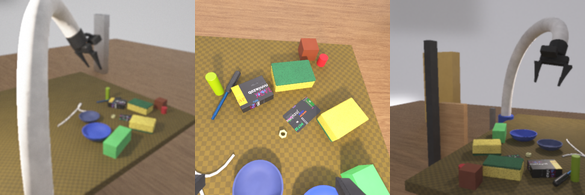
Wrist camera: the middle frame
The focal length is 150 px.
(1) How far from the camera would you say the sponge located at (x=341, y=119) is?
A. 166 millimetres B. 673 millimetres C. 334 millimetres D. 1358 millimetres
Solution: C
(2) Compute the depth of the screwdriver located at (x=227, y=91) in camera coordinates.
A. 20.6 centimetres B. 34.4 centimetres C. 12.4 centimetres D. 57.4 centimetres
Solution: B
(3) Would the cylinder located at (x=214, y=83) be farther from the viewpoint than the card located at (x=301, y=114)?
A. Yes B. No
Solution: B
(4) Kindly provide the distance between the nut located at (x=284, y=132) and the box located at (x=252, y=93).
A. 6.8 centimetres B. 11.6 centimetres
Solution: B
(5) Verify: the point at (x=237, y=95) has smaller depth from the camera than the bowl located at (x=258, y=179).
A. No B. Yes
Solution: A
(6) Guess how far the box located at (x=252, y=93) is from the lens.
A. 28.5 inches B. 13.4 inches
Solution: B
